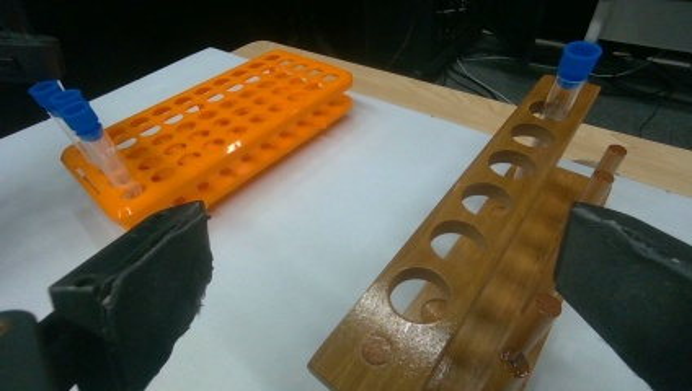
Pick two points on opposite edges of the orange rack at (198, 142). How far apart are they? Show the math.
Actual span ≈ 23.8 cm
Opposite edges: (94, 197), (350, 77)
Apparent span = √((350 - 94)² + (197 - 77)²) = 283 px
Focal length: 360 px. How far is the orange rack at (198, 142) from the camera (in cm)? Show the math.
Distance from the camera = focal length · actual span / apparent span = 360 · 23.8 / 283 = 30.3 cm
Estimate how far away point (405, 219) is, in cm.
27.1
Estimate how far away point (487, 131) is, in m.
0.376
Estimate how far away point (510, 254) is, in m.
0.223
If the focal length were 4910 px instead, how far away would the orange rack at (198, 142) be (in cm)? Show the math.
Distance from the camera = focal length · actual span / apparent span = 4910 · 23.8 / 283 = 412.9 cm
